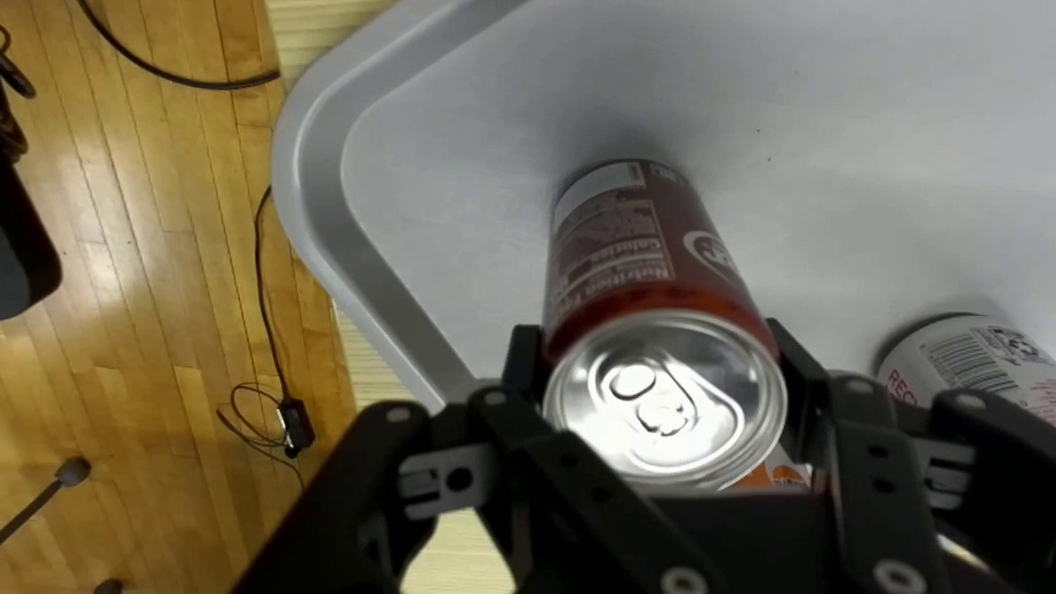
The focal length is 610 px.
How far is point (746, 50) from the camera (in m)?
0.192
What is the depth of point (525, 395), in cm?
13.0
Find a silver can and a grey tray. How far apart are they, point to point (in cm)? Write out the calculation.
Silver can: at (665, 390), depth ~ 13.6 cm
Grey tray: at (852, 118), depth ~ 19.9 cm
Offset in the image plane ~ 11.0 cm
Depth offset = 19.9 - 13.6 = 6.3 cm
Total distance = sqrt(offset in the image plane**2 + depth offset**2) = sqrt(11.0**2 + 6.3**2) = 12.7 cm
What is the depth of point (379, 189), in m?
0.224
